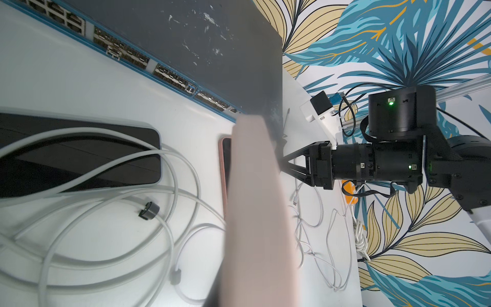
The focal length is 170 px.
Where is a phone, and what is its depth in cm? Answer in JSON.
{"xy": [225, 141], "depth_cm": 32.0}
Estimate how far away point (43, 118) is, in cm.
16.8
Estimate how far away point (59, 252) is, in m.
0.162
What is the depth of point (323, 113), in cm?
27.7
